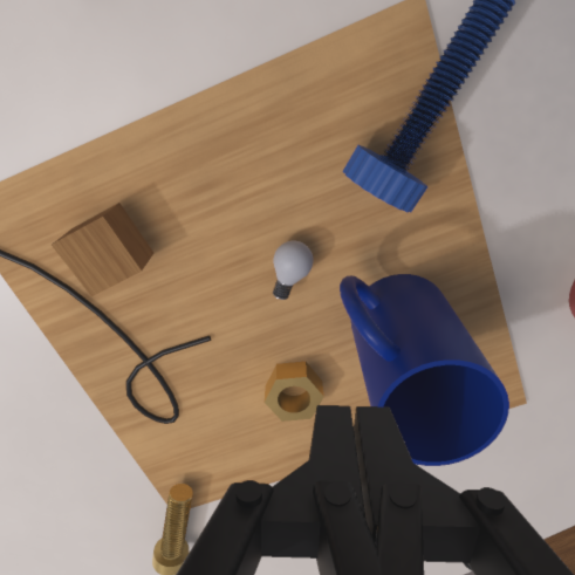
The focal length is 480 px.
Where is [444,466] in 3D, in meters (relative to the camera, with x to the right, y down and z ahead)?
(0.136, 0.155, 0.418)

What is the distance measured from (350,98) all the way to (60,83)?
6.80 inches

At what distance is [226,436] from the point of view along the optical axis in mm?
399

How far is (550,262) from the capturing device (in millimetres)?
337

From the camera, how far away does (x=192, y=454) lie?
0.407 m

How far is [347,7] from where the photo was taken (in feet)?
0.886

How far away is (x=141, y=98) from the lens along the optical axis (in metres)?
0.291

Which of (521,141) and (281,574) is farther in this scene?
(281,574)

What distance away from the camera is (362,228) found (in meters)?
0.323

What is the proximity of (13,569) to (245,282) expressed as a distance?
1.258 feet

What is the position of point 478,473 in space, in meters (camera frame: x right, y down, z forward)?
(0.167, 0.162, 0.421)

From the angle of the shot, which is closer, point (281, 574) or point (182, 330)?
point (182, 330)

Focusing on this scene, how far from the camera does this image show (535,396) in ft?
1.266

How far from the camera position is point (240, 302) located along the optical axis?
346 mm

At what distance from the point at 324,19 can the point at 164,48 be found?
94 mm

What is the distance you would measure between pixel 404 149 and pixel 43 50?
0.215 metres

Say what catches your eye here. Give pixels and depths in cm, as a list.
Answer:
- bulb (291, 267): 30.7 cm
- block (104, 250): 29.6 cm
- mug (422, 339): 26.0 cm
- nut (293, 403): 37.3 cm
- bolt (430, 104): 26.2 cm

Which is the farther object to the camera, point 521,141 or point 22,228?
point 22,228
